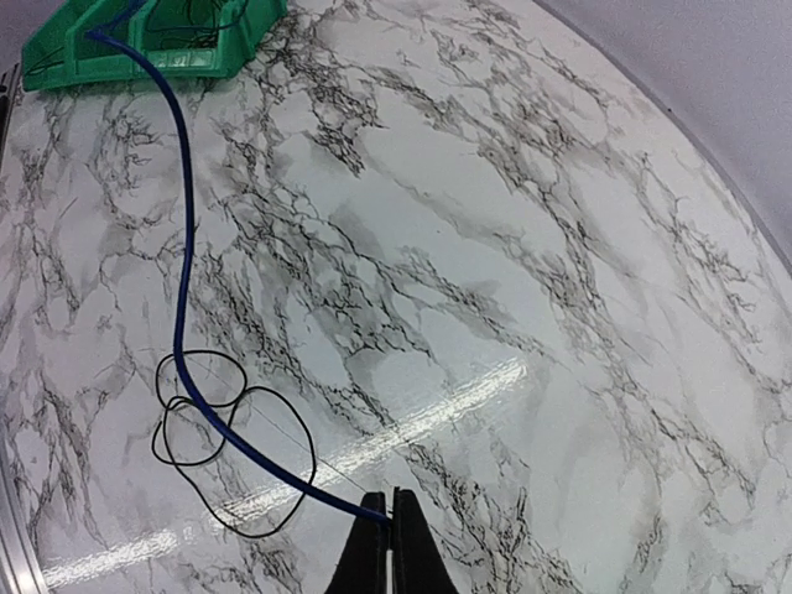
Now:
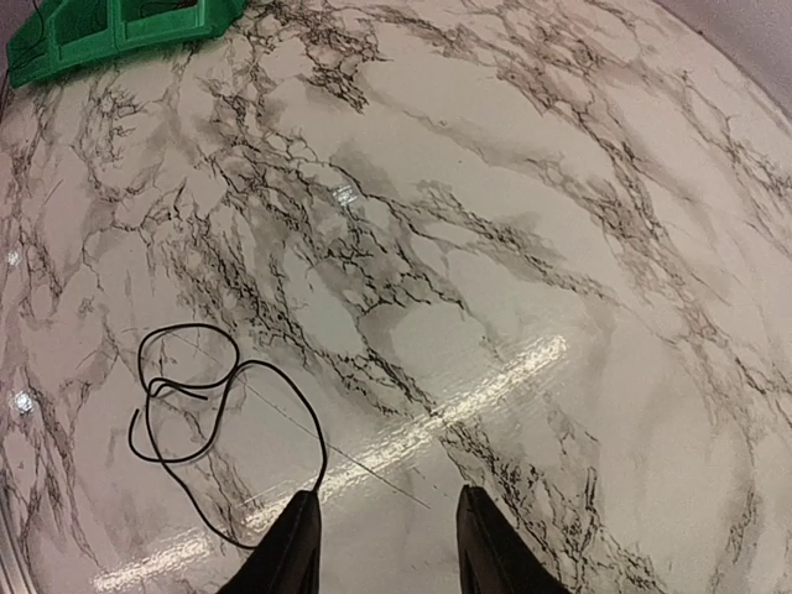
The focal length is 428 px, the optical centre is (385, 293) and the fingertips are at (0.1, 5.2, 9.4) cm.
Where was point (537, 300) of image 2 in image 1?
[489, 354]
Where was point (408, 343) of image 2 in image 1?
[385, 381]
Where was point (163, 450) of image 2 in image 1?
[177, 455]
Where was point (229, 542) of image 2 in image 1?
[232, 532]
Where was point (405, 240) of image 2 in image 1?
[387, 297]
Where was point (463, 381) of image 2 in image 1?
[426, 414]
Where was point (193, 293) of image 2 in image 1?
[206, 324]
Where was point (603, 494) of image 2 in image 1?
[531, 508]
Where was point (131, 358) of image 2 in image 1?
[149, 374]
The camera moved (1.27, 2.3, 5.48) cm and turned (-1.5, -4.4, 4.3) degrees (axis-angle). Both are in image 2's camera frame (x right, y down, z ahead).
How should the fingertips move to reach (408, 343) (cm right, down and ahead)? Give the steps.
In image 1: (385, 381)
Lens distortion: too large to triangulate
Estimated depth ≈ 21.2 cm
Right of the camera = (x - centre x) * depth / focal length = (408 - 385) * 21.2 / 428 = 1.1 cm
Down from the camera = (y - centre y) * depth / focal length = (343 - 293) * 21.2 / 428 = 2.5 cm
Offset = (right, down, depth) - fingertips = (1.1, 2.5, 21.2) - (0.1, 5.2, 9.4) = (1.0, -2.7, 11.8) cm
If I closed now, would that point be between the fingertips? no
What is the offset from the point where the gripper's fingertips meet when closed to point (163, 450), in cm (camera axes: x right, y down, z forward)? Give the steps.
In image 1: (177, 455)
Lens distortion: large, but it has little effect on this depth
Without the rotation = (177, 455) rotated by (1.5, 4.4, -4.3) degrees = (230, 451)
Disparity in x = 230 - 163 = 67 px
Pixels from centre = 230 - 385 = -155 px
Depth = (focal length * move right - pixels from centre * move ahead) / disparity = (428 * 1.27 - (-155) * 5.48) / 67 = (543.56 - (-849.4)) / 67 = 1392.96 / 67 = 20.8 cm
Right of the camera ≈ -12.6 cm
Down from the camera ≈ 8.8 cm
Offset = (right, down, depth) - fingertips = (-12.6, 8.8, 20.8) - (0.1, 5.2, 9.4) = (-12.7, 3.6, 11.4) cm
If I closed now, would that point be between the fingertips? no
